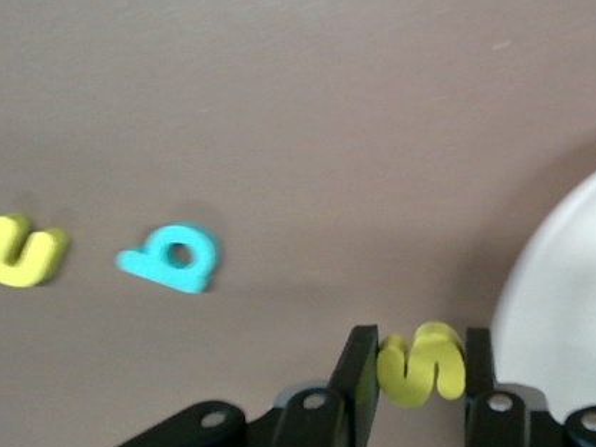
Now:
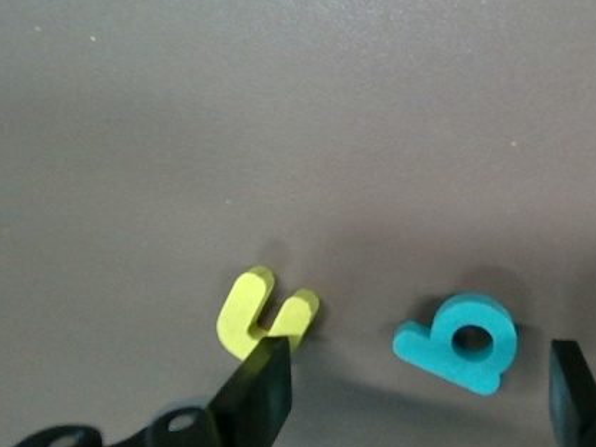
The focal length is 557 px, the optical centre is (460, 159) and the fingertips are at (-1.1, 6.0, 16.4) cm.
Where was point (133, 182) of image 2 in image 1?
out of view
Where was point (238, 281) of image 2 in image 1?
out of view
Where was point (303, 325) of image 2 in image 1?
[50, 253]
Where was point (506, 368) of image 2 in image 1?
[206, 273]
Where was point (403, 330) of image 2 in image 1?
[127, 250]
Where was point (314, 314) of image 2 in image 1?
[62, 244]
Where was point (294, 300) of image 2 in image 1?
[40, 234]
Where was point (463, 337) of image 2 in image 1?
[172, 252]
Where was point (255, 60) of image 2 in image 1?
out of view
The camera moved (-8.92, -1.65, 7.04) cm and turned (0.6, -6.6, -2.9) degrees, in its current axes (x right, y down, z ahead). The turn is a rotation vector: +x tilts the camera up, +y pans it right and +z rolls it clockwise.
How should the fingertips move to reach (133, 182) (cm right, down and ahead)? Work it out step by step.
Same point in image 1: out of view, so can't triangulate
Depth: about 15.9 cm
Right of the camera = (x - centre x) * depth / focal length = (133 - 460) * 15.9 / 557 = -9.3 cm
Down from the camera = (y - centre y) * depth / focal length = (182 - 159) * 15.9 / 557 = 0.7 cm
Offset = (right, down, depth) - fingertips = (-9.3, 0.7, 15.9) - (-1.1, 6.0, 16.4) = (-8.2, -5.3, -0.5) cm
Would closing now pinch that exact spot? no
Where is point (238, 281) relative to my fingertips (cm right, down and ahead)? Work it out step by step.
Same point in image 1: out of view, so can't triangulate
Depth: about 15.3 cm
Right of the camera = (x - centre x) * depth / focal length = (238 - 460) * 15.3 / 557 = -6.1 cm
Down from the camera = (y - centre y) * depth / focal length = (281 - 159) * 15.3 / 557 = 3.4 cm
Offset = (right, down, depth) - fingertips = (-6.1, 3.4, 15.3) - (-1.1, 6.0, 16.4) = (-5.0, -2.6, -1.1) cm
Would closing now pinch that exact spot? no
